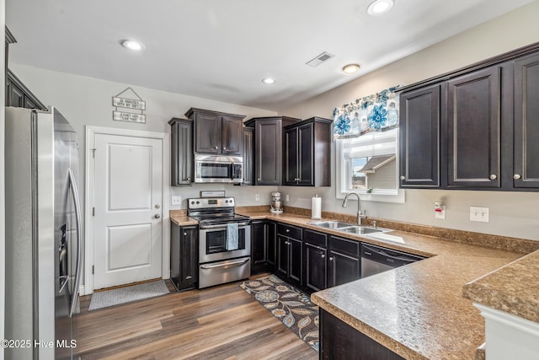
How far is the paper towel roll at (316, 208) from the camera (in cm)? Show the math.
Edge pixels: (316, 194), (316, 219)
True size ≈ 35.7 cm
Size in pixels = 219 − 194 = 25 px
Focal length ≈ 250 px
Distance = focal length × true size ÷ size in pixels = 250 × 35.7 ÷ 25 = 357.0 cm
